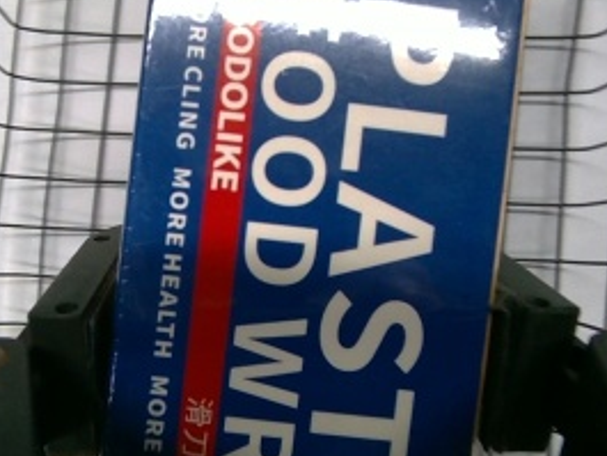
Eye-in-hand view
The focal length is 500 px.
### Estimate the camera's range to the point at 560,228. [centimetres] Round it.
I'd say 13 cm.

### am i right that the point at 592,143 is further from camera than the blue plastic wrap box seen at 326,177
Yes

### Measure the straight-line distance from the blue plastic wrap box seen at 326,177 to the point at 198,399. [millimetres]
Estimated: 35 mm.

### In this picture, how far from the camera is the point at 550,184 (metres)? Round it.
About 0.13 m.

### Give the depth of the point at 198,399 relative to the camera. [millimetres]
The point at 198,399 sits about 67 mm away.

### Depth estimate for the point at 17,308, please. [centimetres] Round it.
I'd estimate 13 cm.

